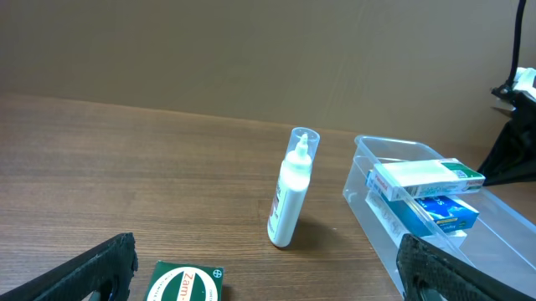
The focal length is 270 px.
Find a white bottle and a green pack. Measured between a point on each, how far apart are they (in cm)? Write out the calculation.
White bottle: at (296, 165), depth ≈ 27.6 cm
Green pack: at (182, 283), depth ≈ 22.7 cm
Gap across the image ≈ 13.9 cm
Depth gap = 27.6 - 22.7 = 4.9 cm
Straight-line distance = √(gap across the image² + depth gap²) = √(13.9² + 4.9²) = 14.7 cm
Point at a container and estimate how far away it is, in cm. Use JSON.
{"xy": [496, 249], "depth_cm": 30.8}
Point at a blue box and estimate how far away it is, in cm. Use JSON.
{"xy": [453, 214], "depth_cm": 31.1}
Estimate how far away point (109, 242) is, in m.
0.08
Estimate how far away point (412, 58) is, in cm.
59.2
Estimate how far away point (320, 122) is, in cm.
64.7
